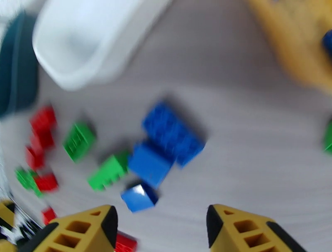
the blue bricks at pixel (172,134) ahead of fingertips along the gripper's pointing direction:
3.6 inches
